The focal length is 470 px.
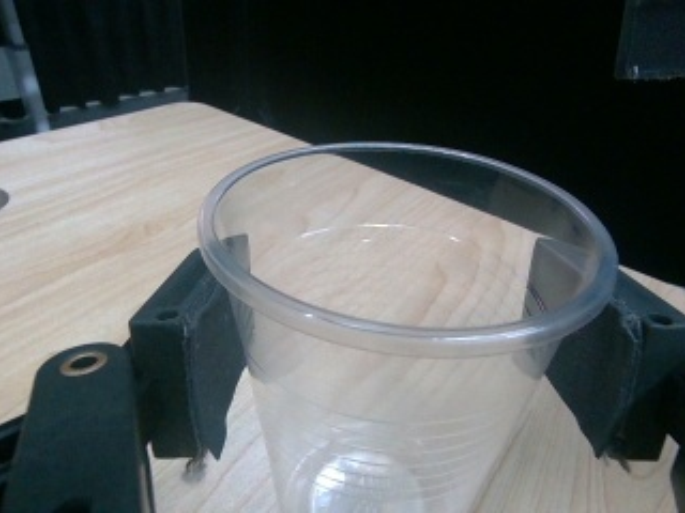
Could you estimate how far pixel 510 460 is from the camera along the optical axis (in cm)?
18.5

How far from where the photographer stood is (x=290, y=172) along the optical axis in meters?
0.098

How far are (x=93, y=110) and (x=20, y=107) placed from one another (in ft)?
1.040

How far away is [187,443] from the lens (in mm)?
73

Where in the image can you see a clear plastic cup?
(397, 353)

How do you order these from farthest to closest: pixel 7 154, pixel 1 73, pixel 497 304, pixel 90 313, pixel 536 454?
pixel 1 73 → pixel 7 154 → pixel 90 313 → pixel 536 454 → pixel 497 304

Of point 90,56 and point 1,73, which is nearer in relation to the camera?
point 1,73

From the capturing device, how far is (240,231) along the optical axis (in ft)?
0.304

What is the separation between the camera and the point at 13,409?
18.3 centimetres

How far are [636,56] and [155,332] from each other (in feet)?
0.510

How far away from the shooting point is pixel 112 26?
2.046 metres

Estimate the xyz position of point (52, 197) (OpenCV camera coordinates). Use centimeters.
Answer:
(-19.7, -4.0, 31.6)

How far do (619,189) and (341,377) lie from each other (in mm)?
698

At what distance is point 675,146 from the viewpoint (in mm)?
572

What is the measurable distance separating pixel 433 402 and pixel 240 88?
1.484 m

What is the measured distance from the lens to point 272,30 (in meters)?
1.280

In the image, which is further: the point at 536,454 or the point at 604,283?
the point at 536,454

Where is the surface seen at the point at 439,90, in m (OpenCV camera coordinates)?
(0.180, -0.306, 0.854)
